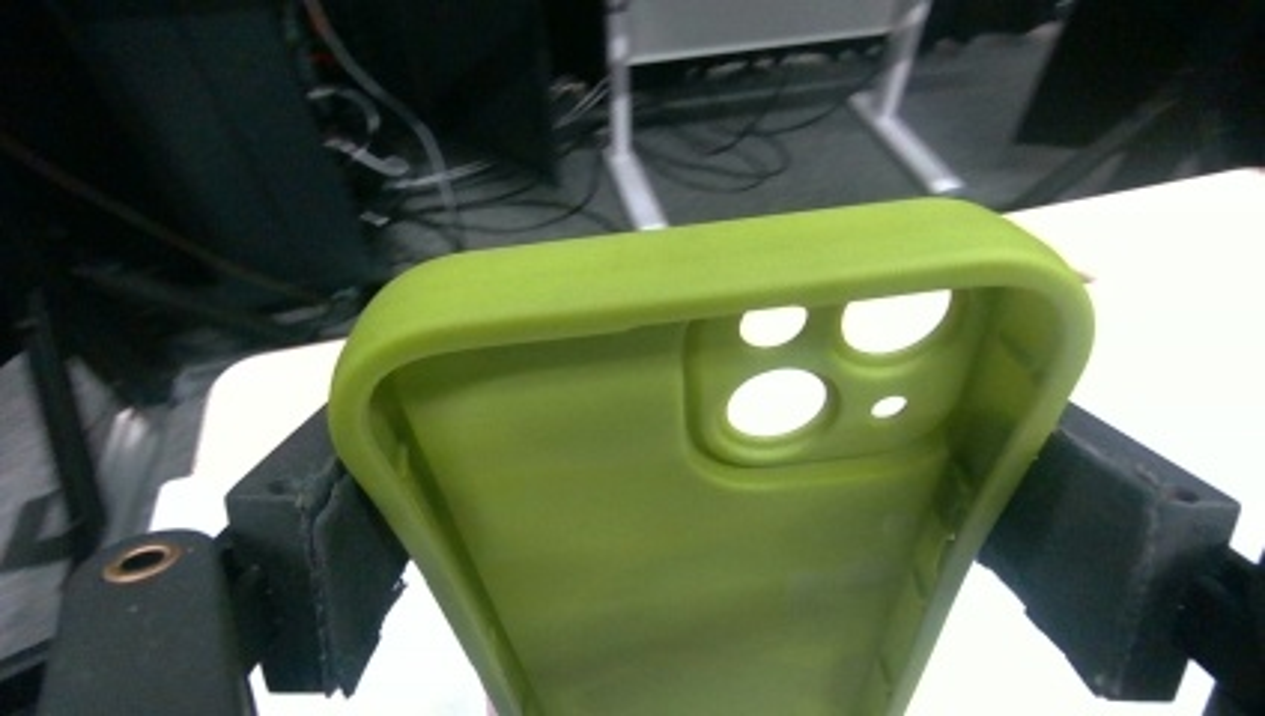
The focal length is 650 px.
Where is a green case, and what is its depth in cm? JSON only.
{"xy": [681, 565], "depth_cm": 9.3}
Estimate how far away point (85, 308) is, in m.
1.012
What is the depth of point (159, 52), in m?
0.971
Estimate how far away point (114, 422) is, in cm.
113.0
